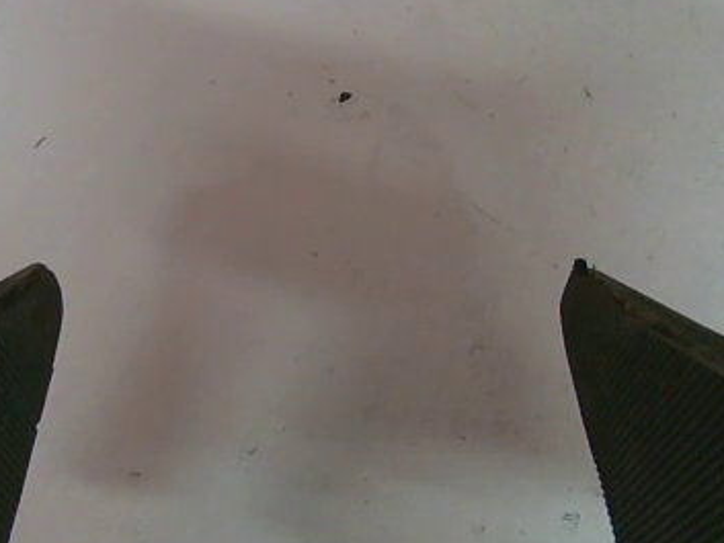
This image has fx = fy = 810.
> From where this photo was taken, how far away is the spot at [56, 490]? Tell me briefly.
18.3cm from the camera.
> From where this photo was taken, how far away is the spot at [546, 271]? Tell me briefly.
19.4cm from the camera.
> From where this photo was taken, how far away is the spot at [419, 365]? Tell me briefly.
18.8cm from the camera.
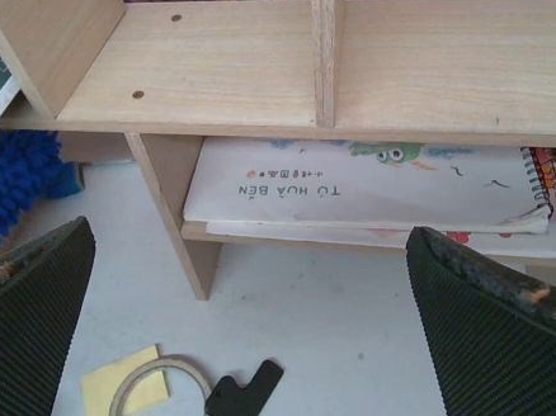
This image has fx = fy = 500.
> From where this photo was taken, how far away is the spot at [141, 216]? Tell me briefly.
59.3cm from the camera.
> From where this photo was taken, how far away is the spot at [45, 303]? Tell me briefly.
11.5cm from the camera.
> From where this photo was taken, how far away is the spot at [94, 284]? Tell me briefly.
54.1cm from the camera.
